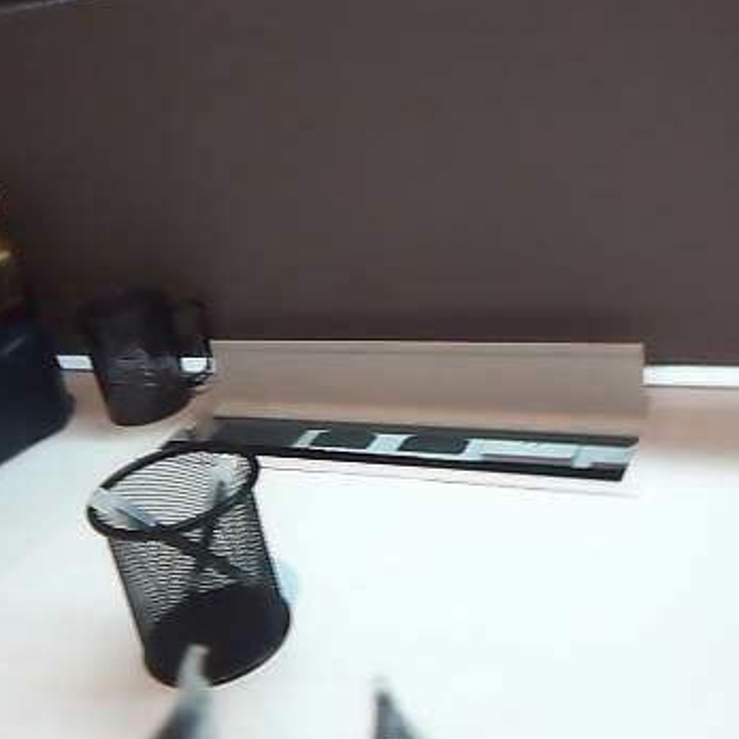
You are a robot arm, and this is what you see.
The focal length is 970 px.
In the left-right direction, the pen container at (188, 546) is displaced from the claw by 9.1 centimeters to the left.
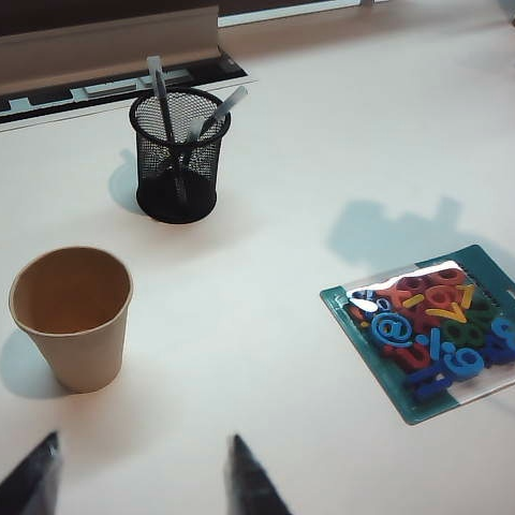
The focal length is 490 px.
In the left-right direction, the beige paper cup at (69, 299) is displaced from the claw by 8.4 centimeters to the left.
